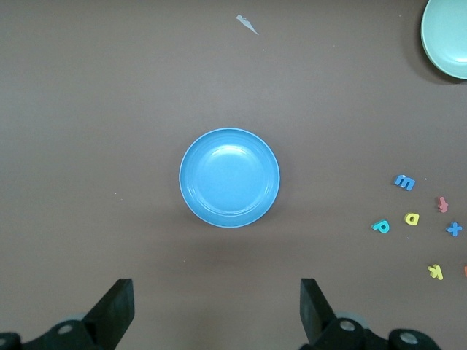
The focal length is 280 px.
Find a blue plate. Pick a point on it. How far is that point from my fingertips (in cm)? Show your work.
Where the fingertips would meet: pixel (218, 285), depth ≈ 16.4 cm
Blue plate: pixel (229, 179), depth ≈ 57.6 cm
Forward = object depth − fingertip depth = 57.6 − 16.4 = 41.2 cm
Right of the fingertips ≈ -0.2 cm
Down from the fingertips ≈ -6.1 cm
Straight-line distance = √(forward² + right² + down²) = √(41.2² + (-0.2)² + (-6.1)²) = 41.6 cm
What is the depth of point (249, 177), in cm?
57.5
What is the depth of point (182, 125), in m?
0.570
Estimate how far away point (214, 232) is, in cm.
59.5
